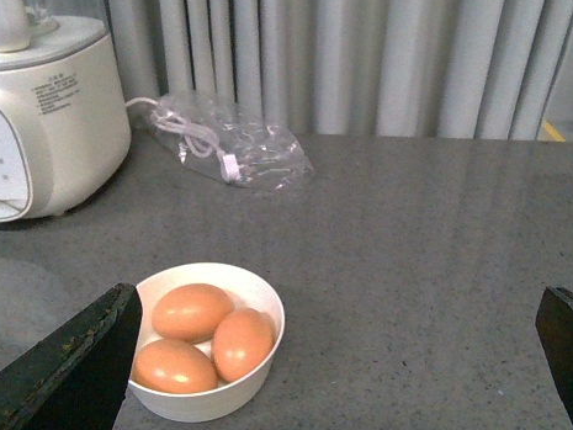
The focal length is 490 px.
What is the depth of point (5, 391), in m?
0.07
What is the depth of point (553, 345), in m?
0.10
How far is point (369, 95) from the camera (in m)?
0.73
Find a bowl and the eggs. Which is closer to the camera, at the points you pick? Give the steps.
Bowl: at (203, 402), depth: about 29.3 cm
Eggs: at (191, 309), depth: about 35.1 cm
Comparison: 29.3 < 35.1
Closer: bowl
